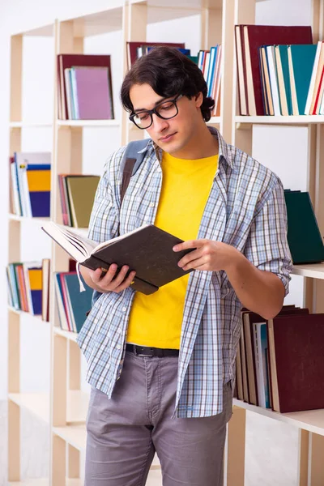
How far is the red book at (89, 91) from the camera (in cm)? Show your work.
Edges: (84, 54), (84, 120)
Actual span: about 27.7 cm
Span in pixels = 120 - 54 = 66 px
Focal length: about 1120 px
Depth = focal length * actual span / span in pixels = 1120 * 27.7 / 66 = 470.1 cm
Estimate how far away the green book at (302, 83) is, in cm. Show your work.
Edges: (302, 44), (302, 114)
Actual span: about 20.0 cm
Span in pixels = 114 - 44 = 70 px
Depth = focal length * actual span / span in pixels = 1120 * 20.0 / 70 = 320.0 cm
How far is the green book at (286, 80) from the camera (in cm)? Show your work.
Edges: (281, 45), (291, 113)
Actual span: about 19.7 cm
Span in pixels = sqrt((291 - 281)^2 + (113 - 45)^2) = 69 px
Depth = focal length * actual span / span in pixels = 1120 * 19.7 / 69 = 319.8 cm
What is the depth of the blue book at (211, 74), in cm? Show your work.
Edges: (215, 46), (208, 95)
Actual span: about 16.0 cm
Span in pixels = sqrt((215 - 208)^2 + (95 - 46)^2) = 49 px
Depth = focal length * actual span / span in pixels = 1120 * 16.0 / 49 = 365.7 cm
